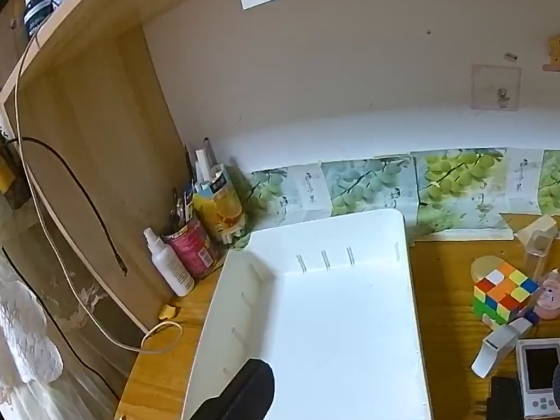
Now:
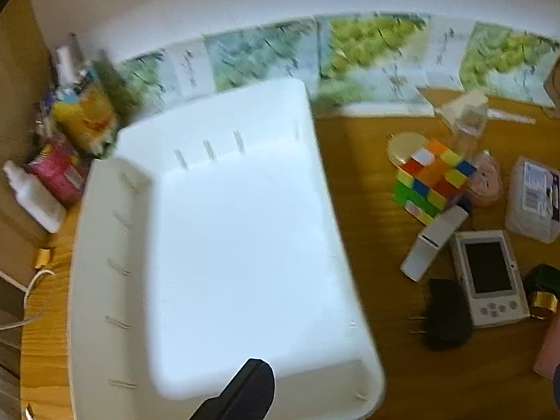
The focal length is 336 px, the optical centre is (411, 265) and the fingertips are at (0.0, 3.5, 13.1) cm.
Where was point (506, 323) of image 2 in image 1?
[555, 415]
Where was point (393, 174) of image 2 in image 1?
[471, 290]
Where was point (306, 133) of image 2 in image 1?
[404, 254]
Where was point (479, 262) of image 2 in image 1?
[536, 364]
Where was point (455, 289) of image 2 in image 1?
[512, 385]
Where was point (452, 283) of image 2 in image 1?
[511, 381]
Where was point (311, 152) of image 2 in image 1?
[406, 270]
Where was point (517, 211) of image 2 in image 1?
out of view
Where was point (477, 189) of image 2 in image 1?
[543, 304]
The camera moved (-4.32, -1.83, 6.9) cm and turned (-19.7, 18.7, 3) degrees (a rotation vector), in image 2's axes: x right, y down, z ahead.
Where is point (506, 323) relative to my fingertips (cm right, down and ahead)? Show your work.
In image 1: (555, 415)
Lens distortion: too large to triangulate
Depth ≈ 29.7 cm
Right of the camera ≈ 8.8 cm
Down from the camera ≈ 5.3 cm
Offset = (right, down, depth) - fingertips = (8.8, 5.3, 29.7) - (0.0, 3.5, 13.1) = (8.8, 1.8, 16.6) cm
If I closed now, would that point be between the fingertips? no
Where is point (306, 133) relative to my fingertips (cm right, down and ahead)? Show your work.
In image 1: (404, 254)
Lens distortion: too large to triangulate
Depth ≈ 29.0 cm
Right of the camera ≈ -9.9 cm
Down from the camera ≈ -12.5 cm
Offset = (right, down, depth) - fingertips = (-9.9, -12.5, 29.0) - (0.0, 3.5, 13.1) = (-9.9, -16.0, 15.9) cm
If I closed now, would that point be between the fingertips? no
